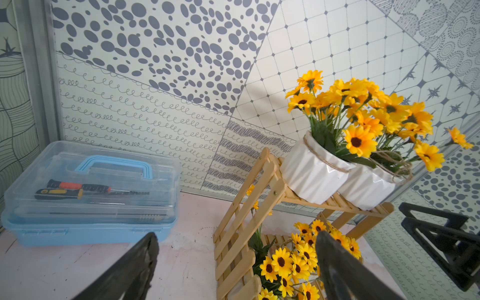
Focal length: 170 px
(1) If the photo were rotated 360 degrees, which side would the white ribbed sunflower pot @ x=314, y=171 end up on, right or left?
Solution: right
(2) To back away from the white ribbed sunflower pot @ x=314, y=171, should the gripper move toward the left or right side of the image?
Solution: left
